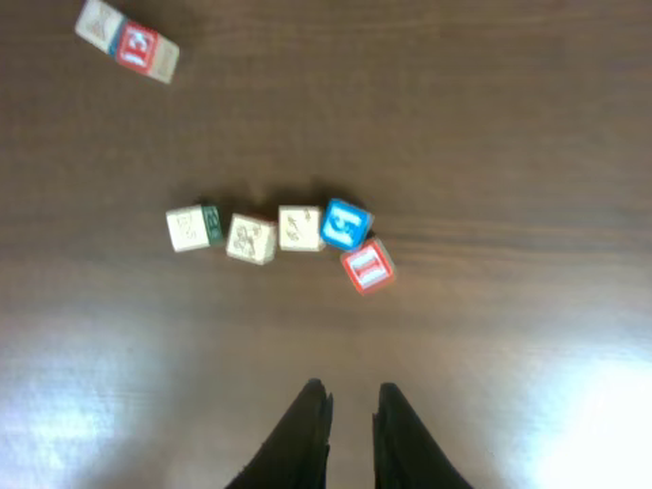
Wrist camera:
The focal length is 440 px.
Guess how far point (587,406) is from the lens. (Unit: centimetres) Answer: 33.5
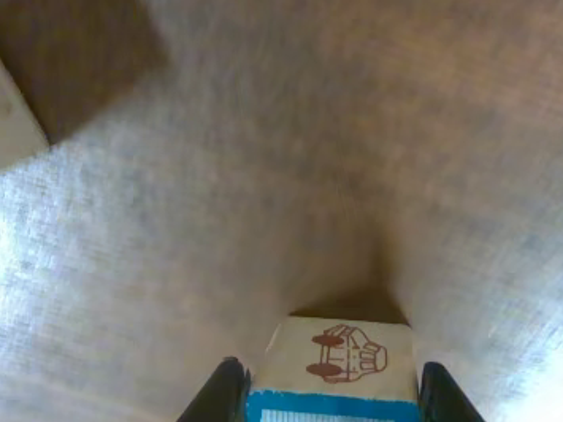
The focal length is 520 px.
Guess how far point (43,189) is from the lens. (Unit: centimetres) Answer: 11.9
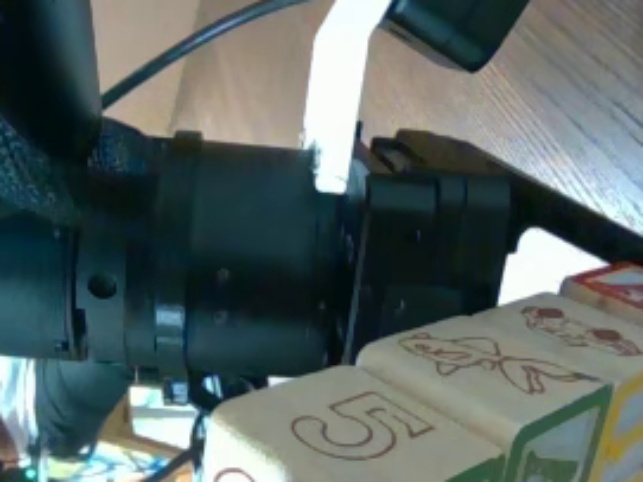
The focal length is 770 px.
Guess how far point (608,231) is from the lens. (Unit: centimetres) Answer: 19.4
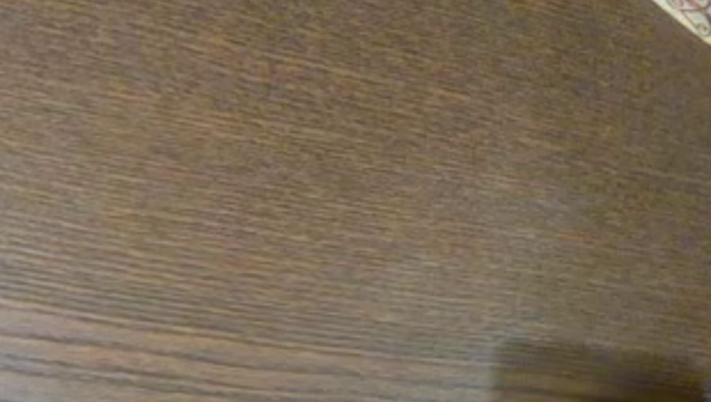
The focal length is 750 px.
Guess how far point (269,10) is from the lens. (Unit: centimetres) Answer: 21.1
